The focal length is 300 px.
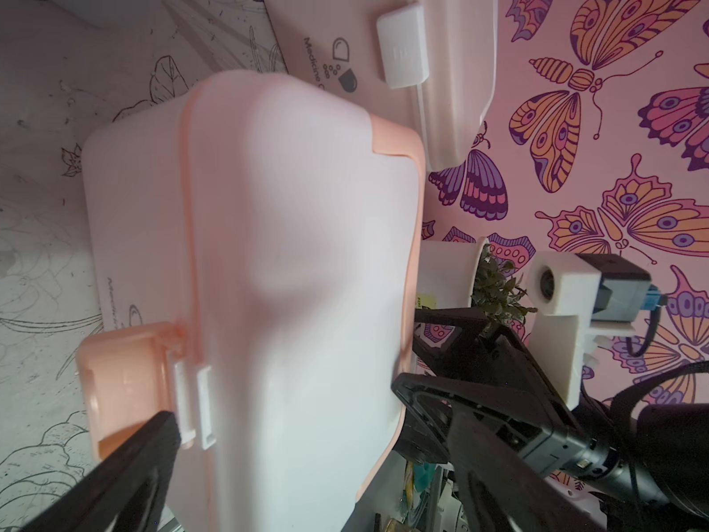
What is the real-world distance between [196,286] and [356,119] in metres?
0.08

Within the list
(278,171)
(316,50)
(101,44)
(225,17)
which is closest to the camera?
(278,171)

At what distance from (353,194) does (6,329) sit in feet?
0.64

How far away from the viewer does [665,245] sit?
55.2cm

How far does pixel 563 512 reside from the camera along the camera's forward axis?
0.223ft

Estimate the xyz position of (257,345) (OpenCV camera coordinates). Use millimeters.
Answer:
(-32, 24, 93)

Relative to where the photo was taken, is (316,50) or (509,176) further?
(509,176)

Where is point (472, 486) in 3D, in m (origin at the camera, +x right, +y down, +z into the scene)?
(0.034, 0.061, 0.094)

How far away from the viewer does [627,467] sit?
215 millimetres

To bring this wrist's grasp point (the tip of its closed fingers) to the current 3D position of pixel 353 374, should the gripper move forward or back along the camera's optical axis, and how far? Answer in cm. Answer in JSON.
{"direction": "forward", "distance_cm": 5.2}

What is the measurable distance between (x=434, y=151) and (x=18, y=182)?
28.2 cm

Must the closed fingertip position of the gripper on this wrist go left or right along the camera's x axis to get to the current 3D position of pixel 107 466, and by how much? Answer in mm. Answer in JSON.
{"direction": "left", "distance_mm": 41}

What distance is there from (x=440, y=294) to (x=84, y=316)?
469 millimetres

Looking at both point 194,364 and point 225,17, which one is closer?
point 194,364

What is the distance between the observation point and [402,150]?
6.10 inches

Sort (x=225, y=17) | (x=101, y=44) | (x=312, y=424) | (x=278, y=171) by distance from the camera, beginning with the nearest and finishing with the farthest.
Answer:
(x=278, y=171) < (x=312, y=424) < (x=101, y=44) < (x=225, y=17)

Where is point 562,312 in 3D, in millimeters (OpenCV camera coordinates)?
(119, 25, 191)

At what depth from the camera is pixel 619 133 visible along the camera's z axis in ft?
1.82

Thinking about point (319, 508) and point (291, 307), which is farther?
point (319, 508)

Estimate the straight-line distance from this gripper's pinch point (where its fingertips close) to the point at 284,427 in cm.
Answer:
1.8

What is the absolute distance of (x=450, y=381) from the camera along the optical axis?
0.649 feet

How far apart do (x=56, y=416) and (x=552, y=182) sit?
0.75 m

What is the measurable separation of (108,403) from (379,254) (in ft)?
0.39

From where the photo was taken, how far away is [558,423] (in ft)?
0.59

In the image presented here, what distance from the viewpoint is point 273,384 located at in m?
0.10

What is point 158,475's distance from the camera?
2.89 inches

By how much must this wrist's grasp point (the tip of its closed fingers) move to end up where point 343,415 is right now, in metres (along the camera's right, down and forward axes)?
(0.006, 0.018, 0.049)
